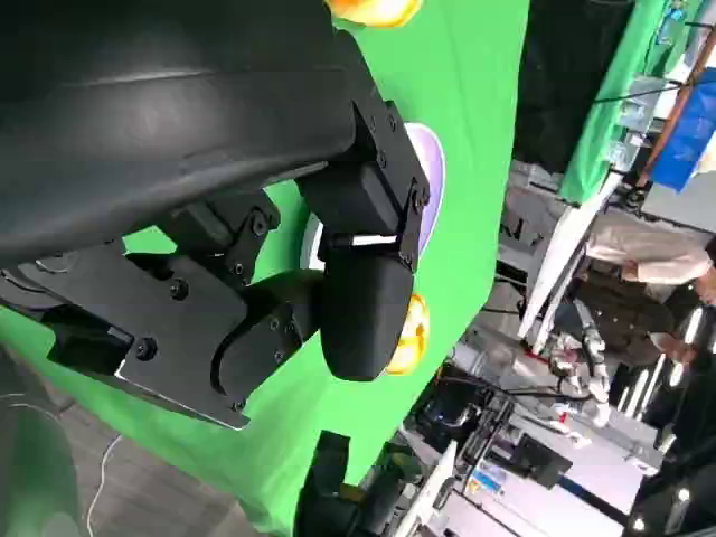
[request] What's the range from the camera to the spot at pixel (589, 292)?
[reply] It's roughly 8.4 feet from the lens.
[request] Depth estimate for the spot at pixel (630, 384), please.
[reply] Maybe 13.2 feet.
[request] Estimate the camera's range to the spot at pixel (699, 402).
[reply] 12.2 feet, roughly.
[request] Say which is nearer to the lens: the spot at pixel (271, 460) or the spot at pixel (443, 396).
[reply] The closer one is the spot at pixel (271, 460).
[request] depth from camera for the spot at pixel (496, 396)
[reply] Around 9.5 feet.
